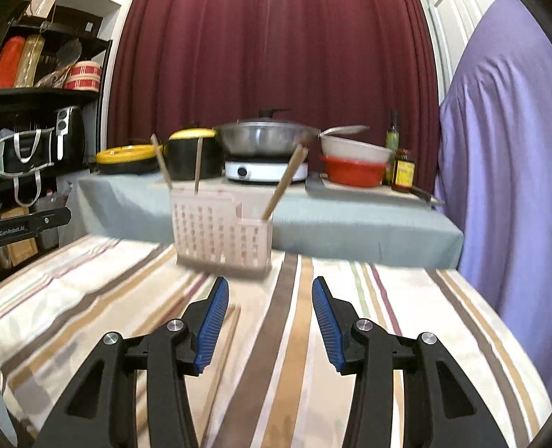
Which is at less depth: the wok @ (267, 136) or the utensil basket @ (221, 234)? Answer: The utensil basket
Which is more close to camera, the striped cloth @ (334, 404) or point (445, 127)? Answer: The striped cloth @ (334, 404)
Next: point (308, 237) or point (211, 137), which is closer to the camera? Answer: Point (308, 237)
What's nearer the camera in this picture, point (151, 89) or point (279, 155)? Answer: Point (279, 155)
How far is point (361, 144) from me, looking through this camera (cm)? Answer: About 52.0cm
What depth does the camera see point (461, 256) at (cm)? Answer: About 44.4cm
